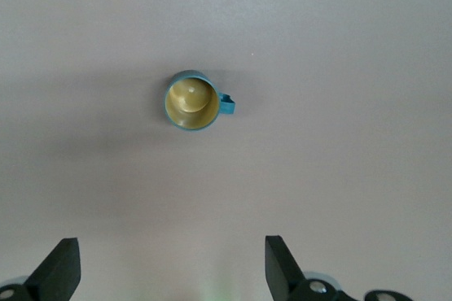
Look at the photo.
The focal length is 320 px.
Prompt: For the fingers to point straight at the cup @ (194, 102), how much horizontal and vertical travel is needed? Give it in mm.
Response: right 16 millimetres, up 59 millimetres

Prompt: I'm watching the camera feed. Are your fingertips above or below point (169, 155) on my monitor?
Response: below

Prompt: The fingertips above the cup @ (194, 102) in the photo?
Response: no

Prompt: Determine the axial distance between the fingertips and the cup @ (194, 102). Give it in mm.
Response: approx. 384 millimetres

